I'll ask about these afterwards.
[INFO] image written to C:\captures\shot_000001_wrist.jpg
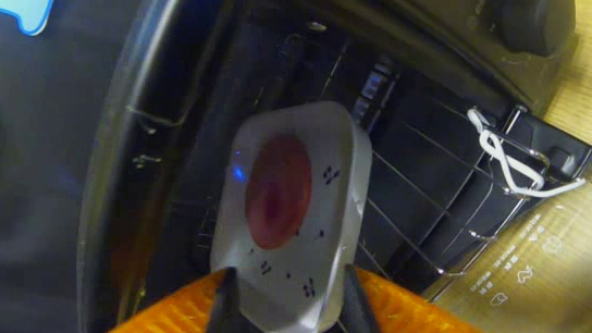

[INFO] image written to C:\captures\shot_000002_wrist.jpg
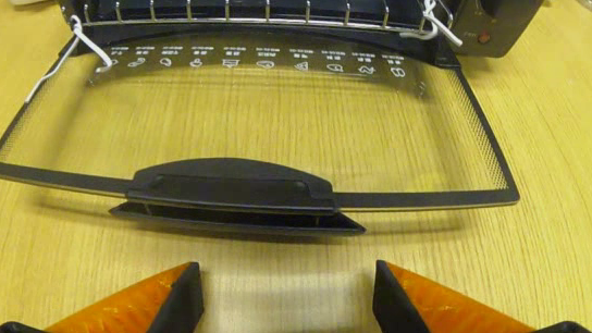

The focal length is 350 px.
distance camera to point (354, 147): 8.0 in.
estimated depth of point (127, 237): 6.6 in.
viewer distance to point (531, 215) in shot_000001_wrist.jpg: 6.3 in.
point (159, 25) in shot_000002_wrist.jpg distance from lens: 9.0 in.
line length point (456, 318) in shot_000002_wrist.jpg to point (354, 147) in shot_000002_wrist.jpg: 5.2 in.
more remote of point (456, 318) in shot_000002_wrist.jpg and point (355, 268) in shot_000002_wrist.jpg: Point (355, 268) in shot_000002_wrist.jpg.
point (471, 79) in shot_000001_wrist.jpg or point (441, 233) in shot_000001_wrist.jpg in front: Point (471, 79) in shot_000001_wrist.jpg.
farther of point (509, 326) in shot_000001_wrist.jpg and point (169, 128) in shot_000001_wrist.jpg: Point (509, 326) in shot_000001_wrist.jpg.
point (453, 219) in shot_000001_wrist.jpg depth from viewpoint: 6.7 in.
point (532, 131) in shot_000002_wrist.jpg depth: 8.6 in.
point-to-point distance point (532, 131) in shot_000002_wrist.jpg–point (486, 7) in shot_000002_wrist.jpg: 4.4 in.
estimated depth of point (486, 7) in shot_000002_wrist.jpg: 6.9 in.
